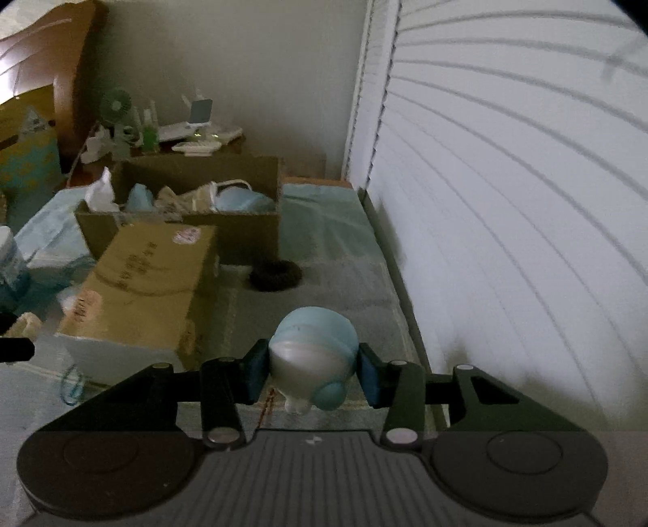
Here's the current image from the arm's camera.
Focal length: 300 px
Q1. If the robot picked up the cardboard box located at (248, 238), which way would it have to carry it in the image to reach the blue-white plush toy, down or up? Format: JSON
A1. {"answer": "down"}

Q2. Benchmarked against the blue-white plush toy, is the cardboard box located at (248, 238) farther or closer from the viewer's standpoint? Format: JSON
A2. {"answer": "farther"}

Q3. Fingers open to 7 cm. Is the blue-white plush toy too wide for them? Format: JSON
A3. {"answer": false}

